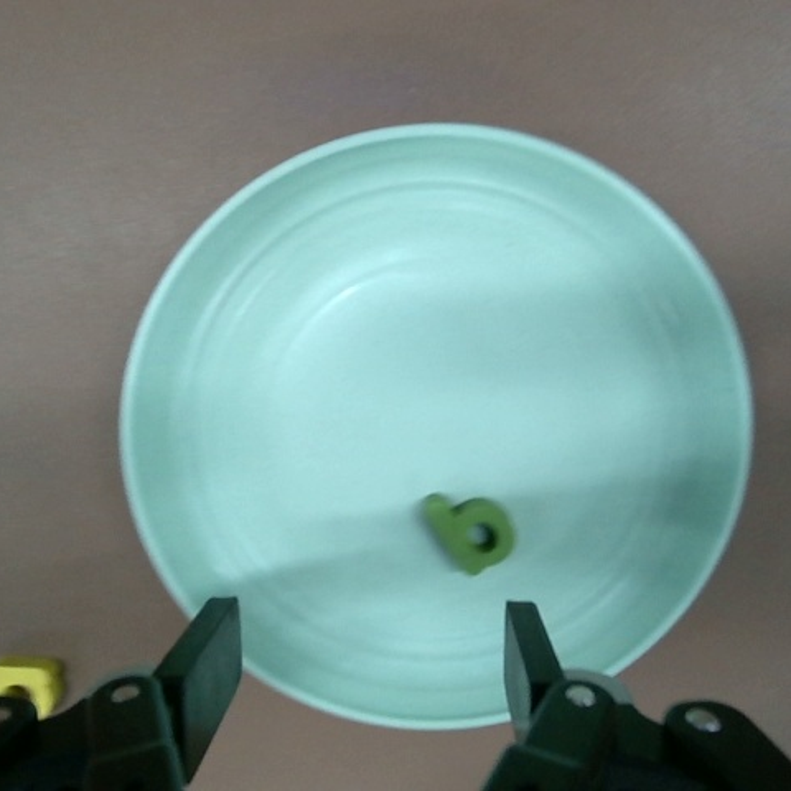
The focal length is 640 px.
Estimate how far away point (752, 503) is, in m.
0.232
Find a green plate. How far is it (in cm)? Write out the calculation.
Position in the image: (449, 308)
Edges: (146, 544), (723, 302)
Span in pixels = sqrt((723 - 146)**2 + (544 - 302)**2) = 626 px
Real span ~ 19.7 cm
Depth = focal length * real span / span in pixels = 640 * 19.7 / 626 = 20.1 cm
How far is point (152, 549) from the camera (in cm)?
20.6
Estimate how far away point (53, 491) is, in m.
0.233
